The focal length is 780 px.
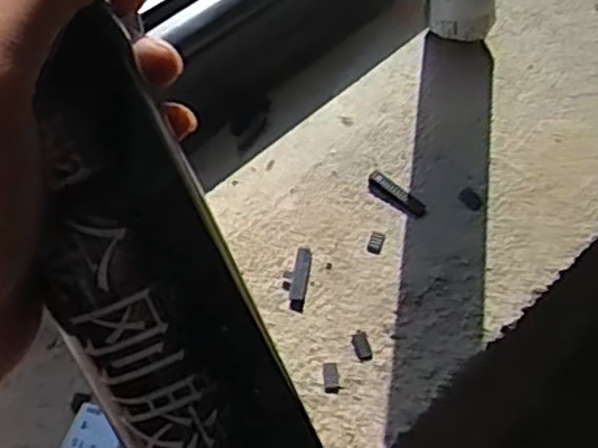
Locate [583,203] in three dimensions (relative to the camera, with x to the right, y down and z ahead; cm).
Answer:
(16.2, -1.1, 44.8)

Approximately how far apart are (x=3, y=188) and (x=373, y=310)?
276 mm

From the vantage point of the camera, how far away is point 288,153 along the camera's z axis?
1.547 feet

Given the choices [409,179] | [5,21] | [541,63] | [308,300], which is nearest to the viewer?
[5,21]

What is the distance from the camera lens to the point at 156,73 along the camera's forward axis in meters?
0.222

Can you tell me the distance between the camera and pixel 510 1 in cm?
54.0

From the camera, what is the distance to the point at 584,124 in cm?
47.8

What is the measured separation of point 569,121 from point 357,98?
5.12 inches

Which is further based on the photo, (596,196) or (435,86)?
(435,86)

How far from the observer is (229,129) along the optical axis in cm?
47.7

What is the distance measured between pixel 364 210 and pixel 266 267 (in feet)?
0.217

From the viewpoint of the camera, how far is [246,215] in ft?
1.465

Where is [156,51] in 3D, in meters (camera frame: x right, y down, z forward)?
(-0.040, -0.049, 0.222)

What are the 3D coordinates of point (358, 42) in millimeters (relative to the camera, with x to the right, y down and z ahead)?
(39, -120, 517)

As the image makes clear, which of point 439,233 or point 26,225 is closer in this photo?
point 26,225

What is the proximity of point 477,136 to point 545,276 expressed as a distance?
101 millimetres

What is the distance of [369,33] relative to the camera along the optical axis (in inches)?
20.53

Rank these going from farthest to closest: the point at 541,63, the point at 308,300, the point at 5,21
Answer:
1. the point at 541,63
2. the point at 308,300
3. the point at 5,21

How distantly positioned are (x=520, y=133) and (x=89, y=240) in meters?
0.343

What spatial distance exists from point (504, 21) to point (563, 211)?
15.4 cm

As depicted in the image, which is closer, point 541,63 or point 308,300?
point 308,300

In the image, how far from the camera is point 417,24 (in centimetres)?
52.7

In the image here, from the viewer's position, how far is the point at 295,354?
0.403 metres
